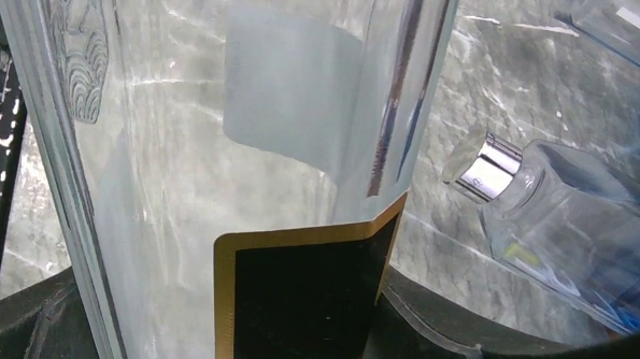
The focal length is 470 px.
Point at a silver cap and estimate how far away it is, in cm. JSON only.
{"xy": [485, 158], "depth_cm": 22.3}
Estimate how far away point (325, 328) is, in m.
0.088
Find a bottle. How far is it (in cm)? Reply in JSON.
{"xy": [583, 230], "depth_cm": 21.2}
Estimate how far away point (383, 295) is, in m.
0.097
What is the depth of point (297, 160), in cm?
6.8
